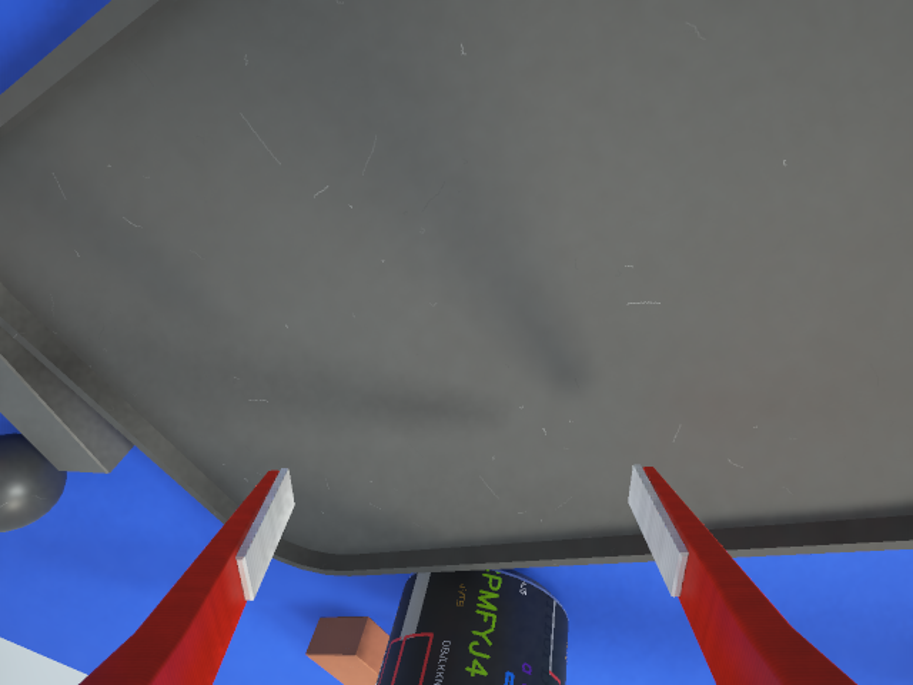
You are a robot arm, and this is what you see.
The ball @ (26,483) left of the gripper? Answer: yes
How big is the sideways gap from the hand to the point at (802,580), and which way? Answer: right by 12 centimetres
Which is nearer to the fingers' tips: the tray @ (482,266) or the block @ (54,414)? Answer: the tray
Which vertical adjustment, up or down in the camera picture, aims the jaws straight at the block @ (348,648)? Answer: down
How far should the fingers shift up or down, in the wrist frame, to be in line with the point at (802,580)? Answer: down by 6 centimetres
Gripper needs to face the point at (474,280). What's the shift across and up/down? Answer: right by 0 centimetres / up by 5 centimetres
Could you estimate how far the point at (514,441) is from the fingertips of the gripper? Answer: roughly 4 centimetres
